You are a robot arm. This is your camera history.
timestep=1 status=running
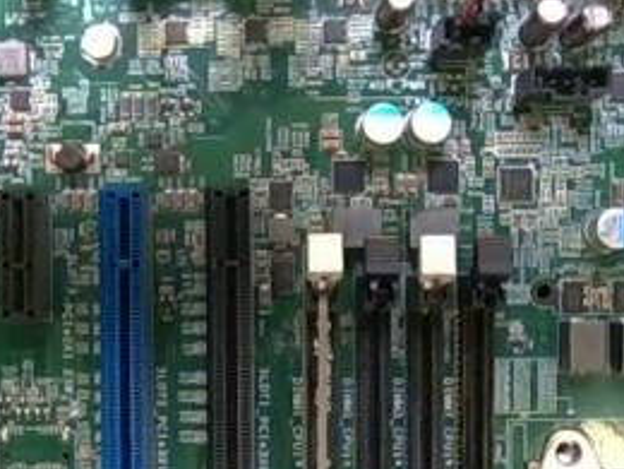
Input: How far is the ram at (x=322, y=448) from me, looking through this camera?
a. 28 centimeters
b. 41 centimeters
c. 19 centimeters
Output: c.
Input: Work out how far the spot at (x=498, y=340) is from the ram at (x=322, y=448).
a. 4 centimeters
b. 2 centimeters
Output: a.
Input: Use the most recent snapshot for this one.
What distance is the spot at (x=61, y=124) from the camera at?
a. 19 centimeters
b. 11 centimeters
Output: a.
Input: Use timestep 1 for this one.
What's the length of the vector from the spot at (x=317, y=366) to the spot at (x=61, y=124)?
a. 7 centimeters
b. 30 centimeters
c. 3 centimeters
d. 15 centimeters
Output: a.
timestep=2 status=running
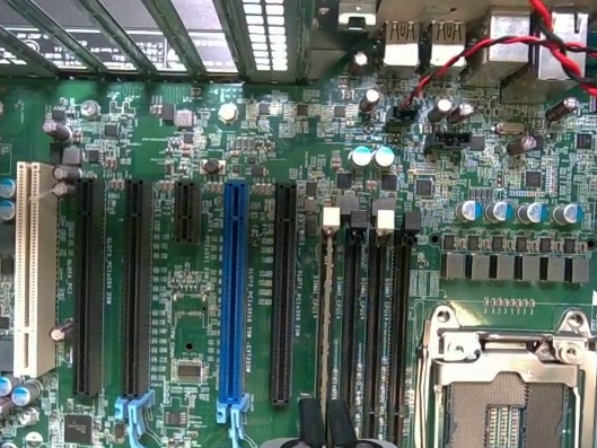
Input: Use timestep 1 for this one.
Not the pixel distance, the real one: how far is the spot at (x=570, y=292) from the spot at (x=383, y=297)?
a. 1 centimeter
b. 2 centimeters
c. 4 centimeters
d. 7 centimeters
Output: c.
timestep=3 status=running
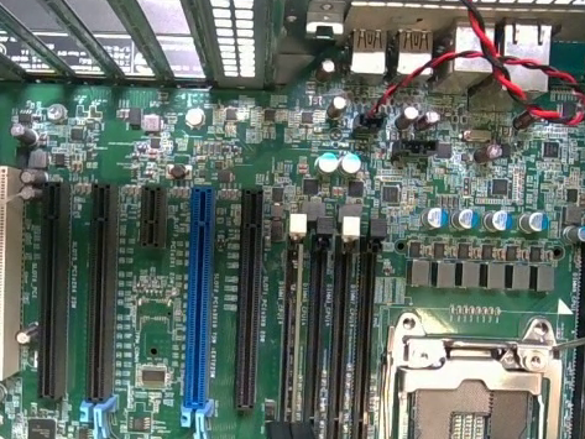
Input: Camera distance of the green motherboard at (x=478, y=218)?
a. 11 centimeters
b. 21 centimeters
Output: b.
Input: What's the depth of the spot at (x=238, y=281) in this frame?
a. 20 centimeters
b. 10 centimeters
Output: a.
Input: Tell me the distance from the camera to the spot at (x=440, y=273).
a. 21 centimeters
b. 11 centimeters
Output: a.
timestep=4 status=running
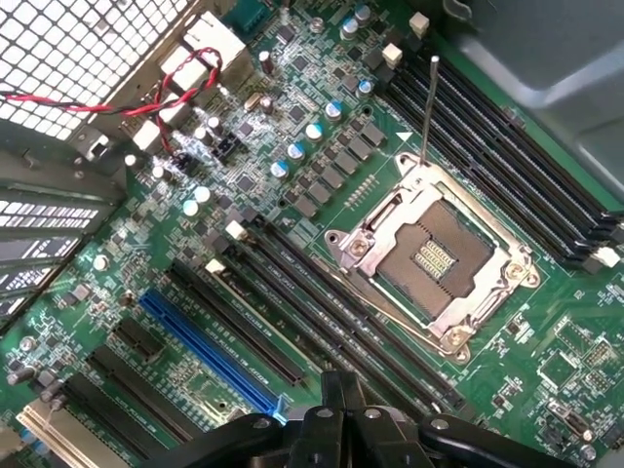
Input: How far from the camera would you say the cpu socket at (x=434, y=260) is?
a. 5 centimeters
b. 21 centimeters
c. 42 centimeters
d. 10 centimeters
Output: b.
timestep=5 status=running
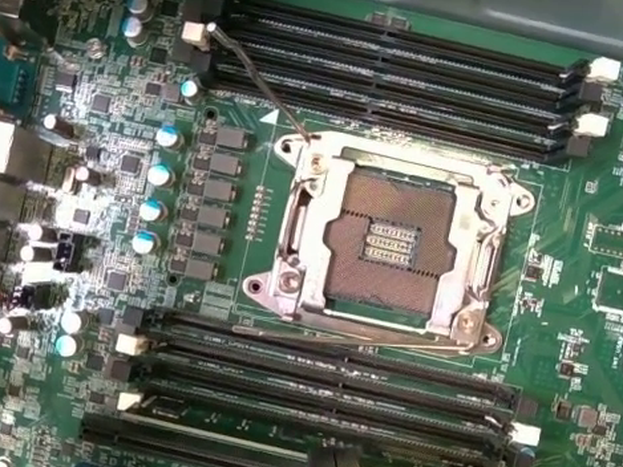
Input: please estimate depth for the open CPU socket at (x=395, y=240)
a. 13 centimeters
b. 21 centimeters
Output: b.
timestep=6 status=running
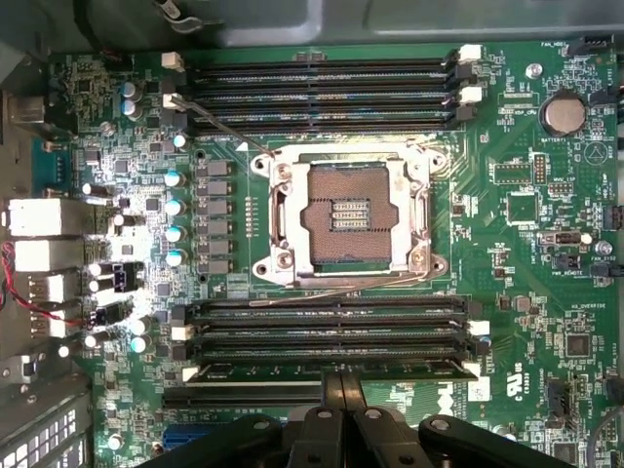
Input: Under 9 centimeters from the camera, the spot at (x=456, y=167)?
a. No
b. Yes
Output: a.
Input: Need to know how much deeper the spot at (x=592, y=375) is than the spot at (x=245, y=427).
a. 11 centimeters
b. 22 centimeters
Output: a.
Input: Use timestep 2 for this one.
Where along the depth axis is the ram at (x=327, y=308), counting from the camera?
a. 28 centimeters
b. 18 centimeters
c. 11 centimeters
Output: b.
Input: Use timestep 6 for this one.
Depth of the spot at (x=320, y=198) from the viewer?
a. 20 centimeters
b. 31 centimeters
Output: a.
